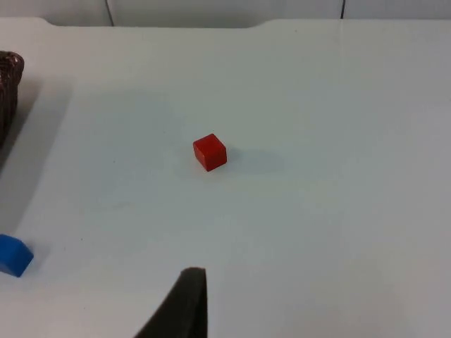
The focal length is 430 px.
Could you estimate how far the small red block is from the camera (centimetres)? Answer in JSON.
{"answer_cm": 49.9}
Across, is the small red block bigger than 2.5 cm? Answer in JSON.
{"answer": true}
